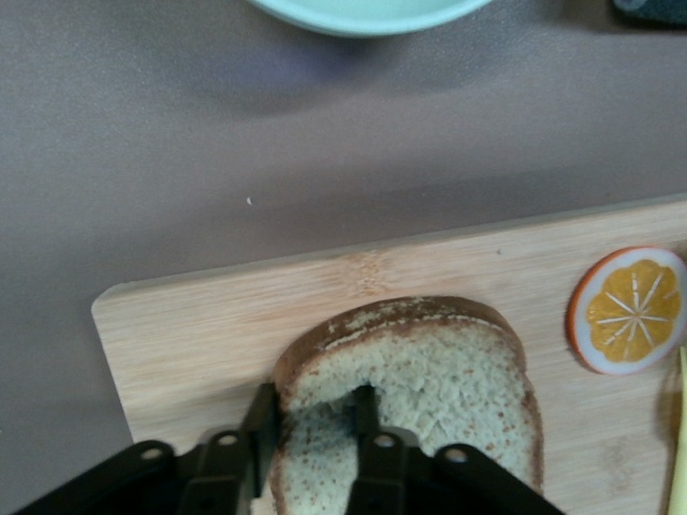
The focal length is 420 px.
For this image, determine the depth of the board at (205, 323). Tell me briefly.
15.2cm from the camera.
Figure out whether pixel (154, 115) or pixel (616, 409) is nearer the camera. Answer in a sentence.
Pixel (154, 115) is closer.
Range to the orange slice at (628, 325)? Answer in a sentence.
The camera is 17.7cm from the orange slice at (628, 325).
